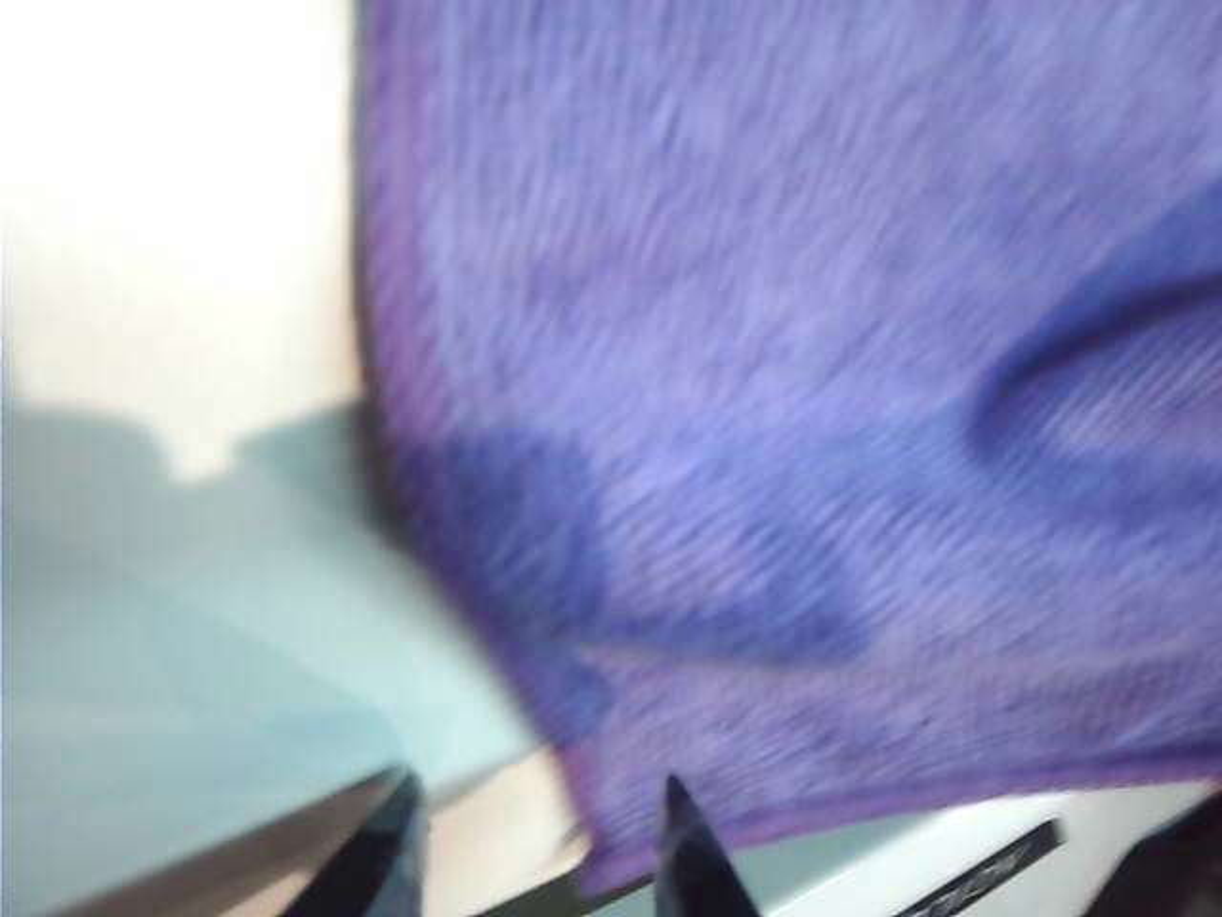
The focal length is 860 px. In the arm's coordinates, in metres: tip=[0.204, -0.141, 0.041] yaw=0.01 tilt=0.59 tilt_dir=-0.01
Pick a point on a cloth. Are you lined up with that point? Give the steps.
Cloth: at (795, 335)
Going straight down, the gripper lands at: (472, 702)
Gap right in the picture ≈ 0.039 m
Gap up in the picture ≈ 0.044 m
Picture right, in the arm's axes = (cos(yaw), sin(yaw)) = (cos(0.01), sin(0.01)) = (1.000, 0.010)
Picture up, in the arm's axes = (-sin(yaw), cos(yaw)) = (-0.010, 1.000)
Move = gap right · picture right + gap up · picture up = 0.039 · (1.000, 0.010) + 0.044 · (-0.010, 1.000) = (0.039, 0.044) m
New position = tip + move = (0.204, -0.141) + (0.039, 0.044) = (0.243, -0.097) m
Distance to move = √(0.039² + 0.044²) = 0.059 m
Lined up (within 0.02 m)? 0.059 ≥ 0.02, so no
